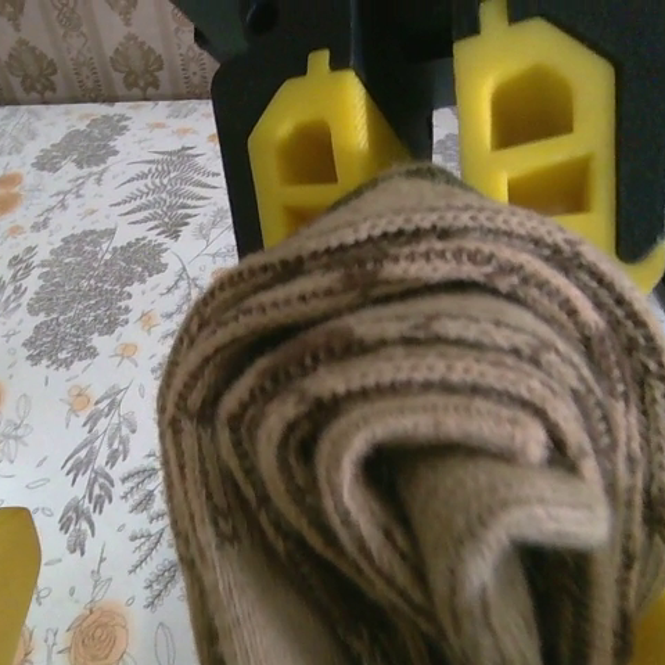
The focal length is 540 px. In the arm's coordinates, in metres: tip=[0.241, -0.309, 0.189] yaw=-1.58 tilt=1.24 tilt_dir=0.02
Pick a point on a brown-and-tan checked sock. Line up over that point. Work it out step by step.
Brown-and-tan checked sock: pixel (426, 432)
Spot straight below the gripper: (279, 530)
Gap right in the picture ≈ 0.018 m
Gap up in the picture ≈ -0.012 m, after correcting for the viewing angle (in raw pixels, the point is above the landing spot)
Picture right, in the arm's axes = (cos(yaw), sin(yaw)) = (cos(-1.58), sin(-1.58)) = (-0.009, -1.000)
Picture up, in the arm's axes = (-sin(yaw), cos(yaw)) = (1.000, -0.009)
Move = gap right · picture right + gap up · picture up = 0.018 · (-0.009, -1.000) + (-0.012) · (1.000, -0.009) = (-0.012, -0.018) m
Goal = tip + move = (0.241, -0.309) + (-0.012, -0.018) = (0.229, -0.327) m
Distance to move = √((-0.012)² + (-0.018)²) = 0.022 m
Already lined up (within 0.02 m)? 0.022 ≥ 0.02, so no
